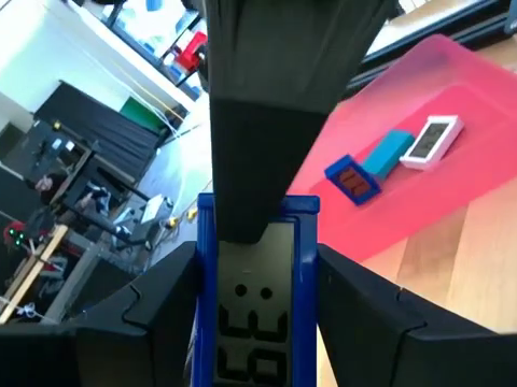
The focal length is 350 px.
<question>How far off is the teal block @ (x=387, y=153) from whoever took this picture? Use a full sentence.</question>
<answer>The range from the camera to the teal block @ (x=387, y=153) is 409 millimetres.</answer>
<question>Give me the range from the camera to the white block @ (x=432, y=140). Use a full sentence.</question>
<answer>The white block @ (x=432, y=140) is at a depth of 368 millimetres.</answer>
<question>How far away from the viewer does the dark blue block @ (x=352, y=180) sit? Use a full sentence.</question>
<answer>From the lens, the dark blue block @ (x=352, y=180) is about 398 millimetres away.</answer>
